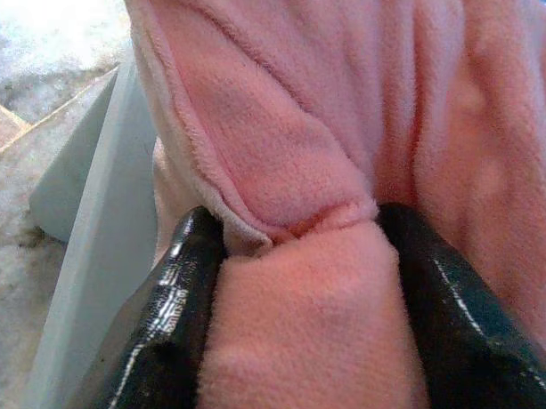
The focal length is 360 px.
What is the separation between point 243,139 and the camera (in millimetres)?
73

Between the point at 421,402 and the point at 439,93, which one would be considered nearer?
the point at 421,402

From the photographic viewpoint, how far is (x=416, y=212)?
0.084 meters

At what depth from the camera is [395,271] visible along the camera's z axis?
0.232 ft

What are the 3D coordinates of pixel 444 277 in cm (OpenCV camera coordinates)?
(3.1, 1.3, 6.4)

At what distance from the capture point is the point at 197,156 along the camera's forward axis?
0.074 metres

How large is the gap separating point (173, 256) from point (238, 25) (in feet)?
0.157

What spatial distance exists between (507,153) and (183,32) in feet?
0.236

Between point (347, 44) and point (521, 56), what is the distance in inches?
1.60

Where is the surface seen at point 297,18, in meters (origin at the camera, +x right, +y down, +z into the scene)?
(0.005, -0.040, 0.078)

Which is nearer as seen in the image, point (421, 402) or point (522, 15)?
point (421, 402)

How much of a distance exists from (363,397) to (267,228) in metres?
0.035

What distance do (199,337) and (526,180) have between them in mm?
69

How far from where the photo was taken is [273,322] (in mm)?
61

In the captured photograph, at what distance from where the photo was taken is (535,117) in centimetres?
7.4

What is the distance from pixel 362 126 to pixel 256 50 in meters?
0.031

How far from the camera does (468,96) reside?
8.5 cm

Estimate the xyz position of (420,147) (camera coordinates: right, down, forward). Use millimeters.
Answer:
(36, -14, 88)

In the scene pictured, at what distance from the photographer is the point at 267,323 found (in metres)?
0.061

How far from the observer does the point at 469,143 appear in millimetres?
83
